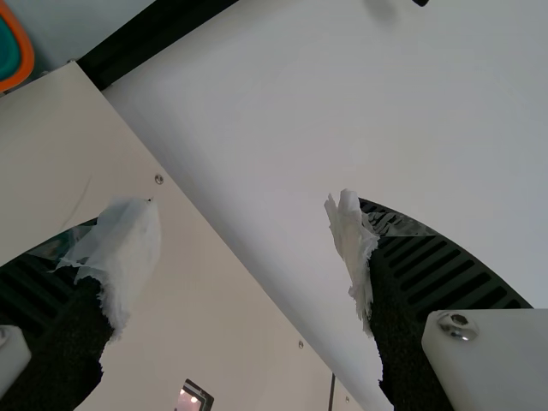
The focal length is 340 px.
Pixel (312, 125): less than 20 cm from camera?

nope

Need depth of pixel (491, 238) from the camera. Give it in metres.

I'd say 0.468 m.

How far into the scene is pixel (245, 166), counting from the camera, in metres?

Approximately 0.487 m.

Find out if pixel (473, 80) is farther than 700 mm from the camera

nope

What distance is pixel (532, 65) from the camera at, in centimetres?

Somewhere near 33.3 cm.

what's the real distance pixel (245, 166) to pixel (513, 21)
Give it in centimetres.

Somewhere around 34.2 cm.

